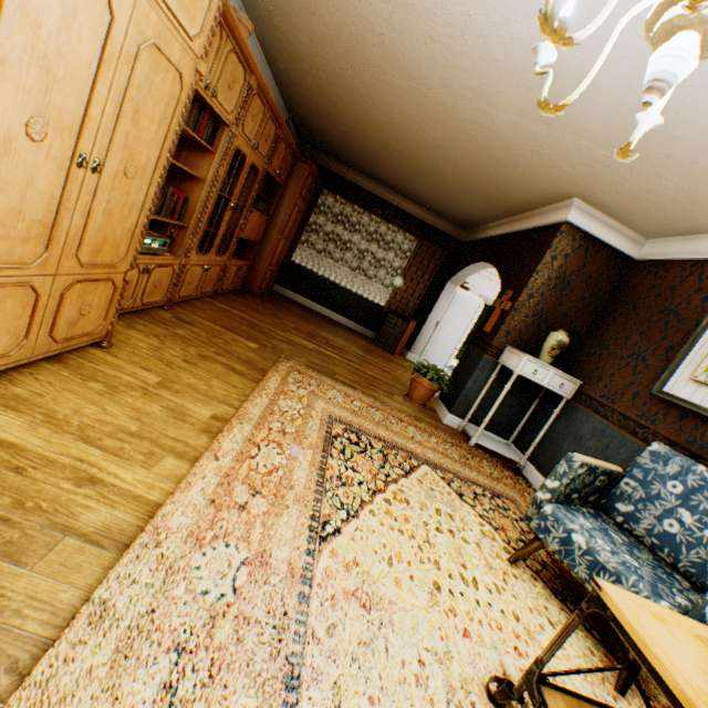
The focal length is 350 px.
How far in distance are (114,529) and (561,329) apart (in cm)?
505

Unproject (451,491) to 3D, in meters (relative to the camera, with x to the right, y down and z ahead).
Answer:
(0.85, 1.19, 3.06)

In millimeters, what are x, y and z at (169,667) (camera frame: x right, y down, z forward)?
(-560, 954, 1077)

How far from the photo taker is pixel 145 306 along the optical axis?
3506 millimetres

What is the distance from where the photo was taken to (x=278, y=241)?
6.45 m

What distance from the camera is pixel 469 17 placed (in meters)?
2.45

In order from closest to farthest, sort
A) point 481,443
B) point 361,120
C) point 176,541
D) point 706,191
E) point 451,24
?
1. point 176,541
2. point 451,24
3. point 706,191
4. point 481,443
5. point 361,120

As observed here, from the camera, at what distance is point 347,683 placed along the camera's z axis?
1.27 metres

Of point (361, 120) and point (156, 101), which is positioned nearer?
point (156, 101)

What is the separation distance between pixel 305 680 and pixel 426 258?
26.4 feet

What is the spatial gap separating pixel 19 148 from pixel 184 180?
2.41 m

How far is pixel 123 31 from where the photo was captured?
5.28 ft

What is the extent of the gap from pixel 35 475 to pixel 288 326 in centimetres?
450

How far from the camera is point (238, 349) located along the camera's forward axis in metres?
3.87

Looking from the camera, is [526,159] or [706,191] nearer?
[706,191]

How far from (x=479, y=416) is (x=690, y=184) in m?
3.24

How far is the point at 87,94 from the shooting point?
1.59 m

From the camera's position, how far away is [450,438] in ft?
14.6

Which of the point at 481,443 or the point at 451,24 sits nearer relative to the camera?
the point at 451,24

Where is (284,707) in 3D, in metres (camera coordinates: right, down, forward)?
(-0.22, 1.11, 1.11)

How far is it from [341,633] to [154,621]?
702mm

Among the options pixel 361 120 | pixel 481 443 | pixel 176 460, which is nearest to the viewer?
pixel 176 460

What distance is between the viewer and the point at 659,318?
147 inches
